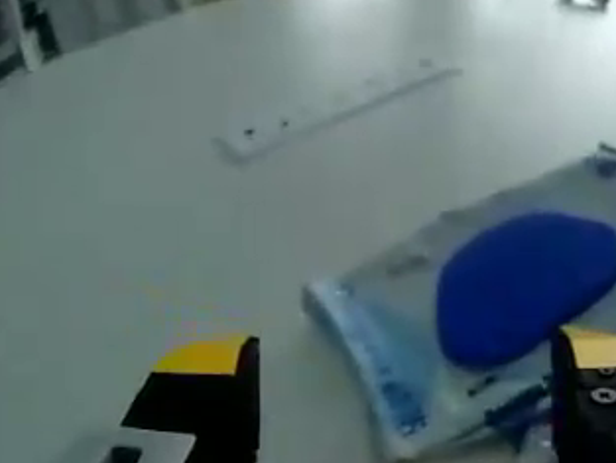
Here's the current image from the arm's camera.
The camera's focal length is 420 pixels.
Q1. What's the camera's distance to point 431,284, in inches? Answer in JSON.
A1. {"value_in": 8.4}

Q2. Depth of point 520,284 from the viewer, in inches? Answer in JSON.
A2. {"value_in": 7.4}

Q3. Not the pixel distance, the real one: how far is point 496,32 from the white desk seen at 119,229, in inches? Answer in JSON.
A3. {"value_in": 22.5}

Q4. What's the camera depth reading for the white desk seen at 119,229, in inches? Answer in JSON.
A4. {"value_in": 12.0}

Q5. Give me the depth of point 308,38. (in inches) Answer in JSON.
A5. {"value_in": 21.9}

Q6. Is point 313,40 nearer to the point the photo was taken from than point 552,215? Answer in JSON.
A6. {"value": false}

